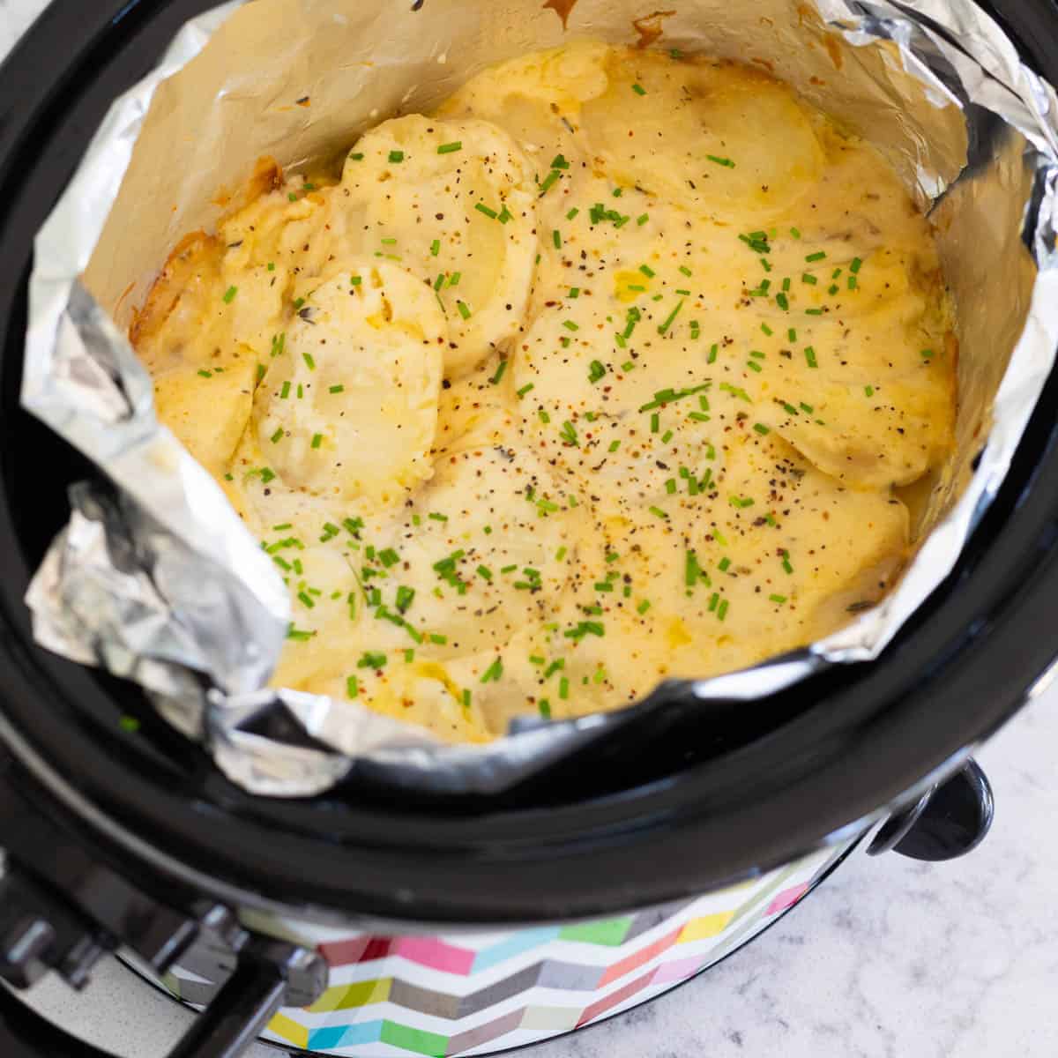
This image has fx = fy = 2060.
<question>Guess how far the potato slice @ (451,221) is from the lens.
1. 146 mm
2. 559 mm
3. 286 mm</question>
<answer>2.</answer>
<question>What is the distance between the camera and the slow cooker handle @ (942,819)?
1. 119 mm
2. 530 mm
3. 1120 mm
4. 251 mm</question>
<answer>2.</answer>
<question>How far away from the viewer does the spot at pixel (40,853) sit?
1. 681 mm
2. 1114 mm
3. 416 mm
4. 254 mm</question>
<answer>3.</answer>
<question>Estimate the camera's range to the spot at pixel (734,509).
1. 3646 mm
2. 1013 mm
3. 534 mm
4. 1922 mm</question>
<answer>3.</answer>
